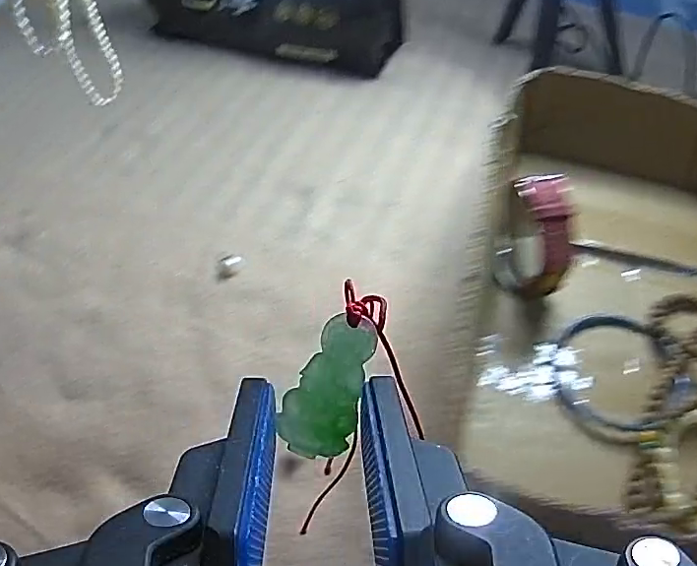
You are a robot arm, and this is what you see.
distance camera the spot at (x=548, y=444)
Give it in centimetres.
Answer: 24.6
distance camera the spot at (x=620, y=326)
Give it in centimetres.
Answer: 28.7
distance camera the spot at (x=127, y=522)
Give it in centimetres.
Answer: 7.7
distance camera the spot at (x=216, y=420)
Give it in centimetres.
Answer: 26.5
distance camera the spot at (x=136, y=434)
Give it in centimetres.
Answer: 26.0
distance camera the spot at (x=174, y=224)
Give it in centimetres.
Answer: 34.6
